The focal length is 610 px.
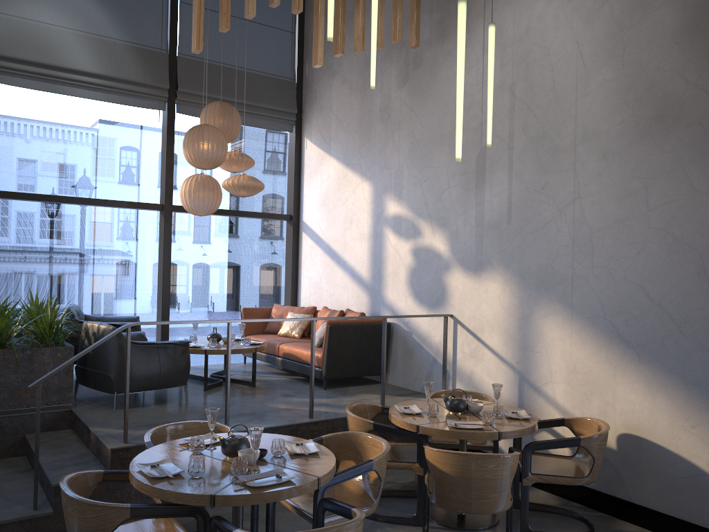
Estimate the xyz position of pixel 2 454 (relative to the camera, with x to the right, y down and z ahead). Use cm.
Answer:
(-290, 155, 506)

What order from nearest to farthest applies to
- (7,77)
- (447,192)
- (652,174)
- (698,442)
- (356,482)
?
1. (356,482)
2. (698,442)
3. (652,174)
4. (447,192)
5. (7,77)

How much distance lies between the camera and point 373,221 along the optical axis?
7.25 metres

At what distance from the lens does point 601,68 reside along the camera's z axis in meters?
4.82

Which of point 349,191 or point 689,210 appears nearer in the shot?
point 689,210

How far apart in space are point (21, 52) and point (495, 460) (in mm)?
6442

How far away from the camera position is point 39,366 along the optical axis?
17.1 feet

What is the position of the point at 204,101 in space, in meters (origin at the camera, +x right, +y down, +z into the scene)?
(-1.92, -2.11, 7.88)

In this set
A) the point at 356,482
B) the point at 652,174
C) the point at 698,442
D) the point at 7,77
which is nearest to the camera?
the point at 356,482

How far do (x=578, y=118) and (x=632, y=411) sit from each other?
7.61 feet

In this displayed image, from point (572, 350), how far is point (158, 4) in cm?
630

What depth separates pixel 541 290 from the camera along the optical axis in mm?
5235

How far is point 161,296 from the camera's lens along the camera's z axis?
7.63 metres

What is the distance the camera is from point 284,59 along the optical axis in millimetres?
8586

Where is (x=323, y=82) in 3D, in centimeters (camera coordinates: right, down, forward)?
(-41, -248, 827)

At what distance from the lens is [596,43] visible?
486cm

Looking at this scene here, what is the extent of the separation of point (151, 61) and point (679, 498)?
708 cm

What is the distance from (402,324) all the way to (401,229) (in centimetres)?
105

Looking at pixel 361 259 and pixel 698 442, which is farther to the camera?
pixel 361 259

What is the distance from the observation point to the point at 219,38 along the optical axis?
8.04m

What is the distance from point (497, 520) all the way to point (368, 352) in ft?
8.42

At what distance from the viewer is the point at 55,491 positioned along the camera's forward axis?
13.2 ft

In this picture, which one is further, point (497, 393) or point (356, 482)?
point (497, 393)
